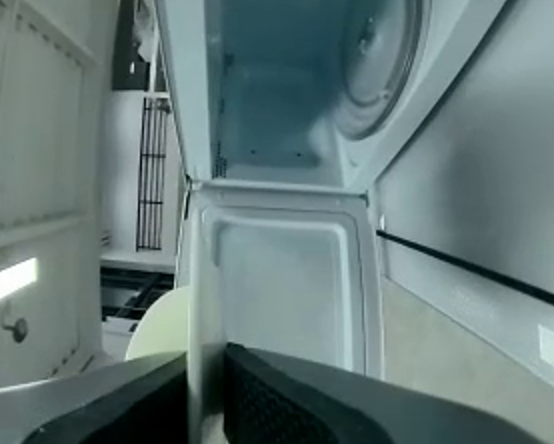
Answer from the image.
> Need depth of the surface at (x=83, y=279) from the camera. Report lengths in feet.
11.1
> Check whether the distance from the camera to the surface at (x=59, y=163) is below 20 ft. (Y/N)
Y.
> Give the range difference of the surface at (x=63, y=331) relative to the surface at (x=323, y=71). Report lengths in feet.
8.4
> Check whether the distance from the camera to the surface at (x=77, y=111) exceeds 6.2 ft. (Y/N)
Y.
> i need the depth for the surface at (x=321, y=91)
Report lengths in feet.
1.5
